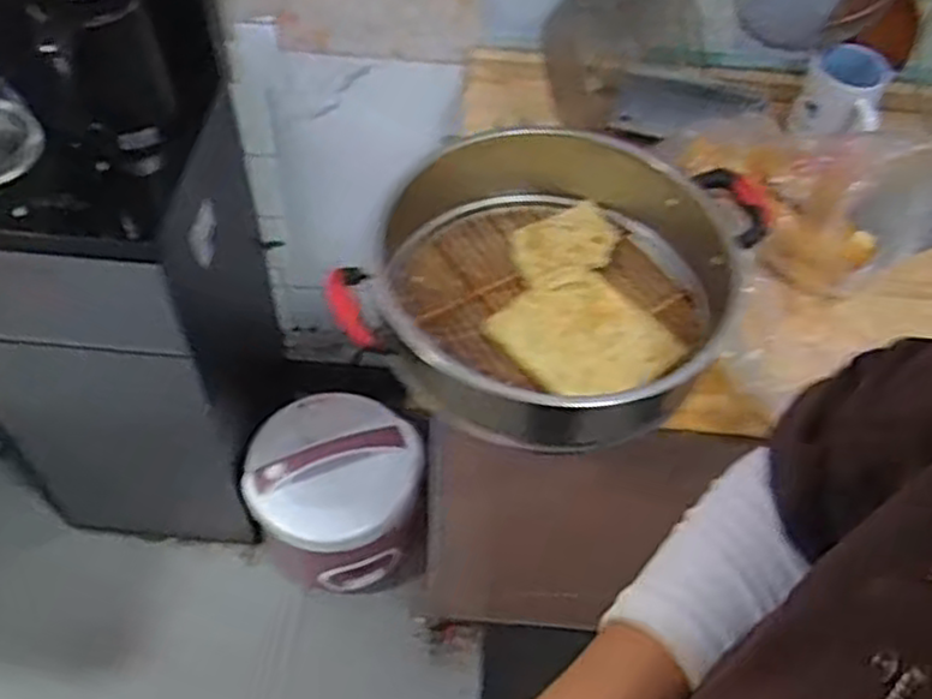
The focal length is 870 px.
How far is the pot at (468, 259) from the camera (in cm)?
78.2
